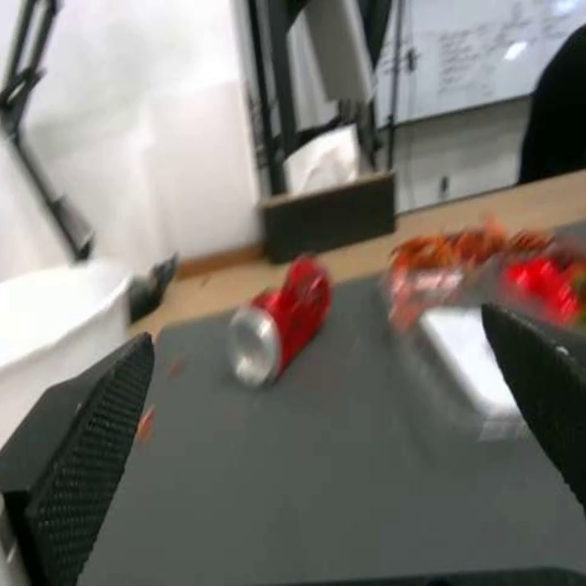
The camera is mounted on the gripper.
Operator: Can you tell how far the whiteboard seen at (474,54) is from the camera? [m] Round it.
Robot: 2.48
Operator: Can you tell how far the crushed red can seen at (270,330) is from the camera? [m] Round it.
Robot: 0.34
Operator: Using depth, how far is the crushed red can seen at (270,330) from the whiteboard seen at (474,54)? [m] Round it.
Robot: 2.74
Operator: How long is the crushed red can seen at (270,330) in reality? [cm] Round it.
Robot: 13
